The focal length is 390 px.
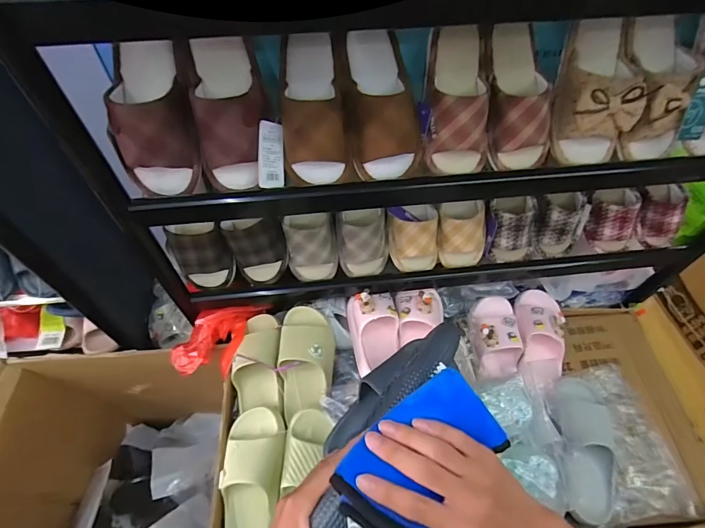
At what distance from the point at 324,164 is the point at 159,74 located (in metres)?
0.26

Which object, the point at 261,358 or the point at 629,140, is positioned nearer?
the point at 629,140

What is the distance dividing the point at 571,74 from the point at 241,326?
2.373 ft

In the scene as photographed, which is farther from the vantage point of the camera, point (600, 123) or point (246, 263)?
point (246, 263)

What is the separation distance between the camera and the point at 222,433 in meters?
0.72

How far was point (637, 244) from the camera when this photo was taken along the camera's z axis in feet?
2.80

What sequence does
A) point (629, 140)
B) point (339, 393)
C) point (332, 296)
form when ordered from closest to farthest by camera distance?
point (629, 140) → point (339, 393) → point (332, 296)

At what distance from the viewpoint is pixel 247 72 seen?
557 millimetres

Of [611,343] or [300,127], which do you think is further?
[611,343]

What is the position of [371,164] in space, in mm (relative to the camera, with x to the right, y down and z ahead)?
(28, -149, 590)

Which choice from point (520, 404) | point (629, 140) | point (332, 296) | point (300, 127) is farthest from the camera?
point (332, 296)

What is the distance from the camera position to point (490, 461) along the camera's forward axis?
0.34 m

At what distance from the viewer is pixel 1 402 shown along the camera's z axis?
0.82m

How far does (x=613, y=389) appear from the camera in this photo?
0.84 meters

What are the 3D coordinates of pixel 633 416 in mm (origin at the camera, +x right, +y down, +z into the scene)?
(575, 313, 809)

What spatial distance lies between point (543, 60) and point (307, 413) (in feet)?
2.41

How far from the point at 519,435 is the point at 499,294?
33.8cm

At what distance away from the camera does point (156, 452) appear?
1.16 metres

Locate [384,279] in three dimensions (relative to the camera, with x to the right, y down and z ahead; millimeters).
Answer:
(69, 34, 844)

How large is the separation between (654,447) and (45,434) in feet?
5.33

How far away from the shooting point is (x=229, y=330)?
2.704 ft

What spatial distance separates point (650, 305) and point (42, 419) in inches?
97.89

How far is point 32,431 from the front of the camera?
47.33 inches
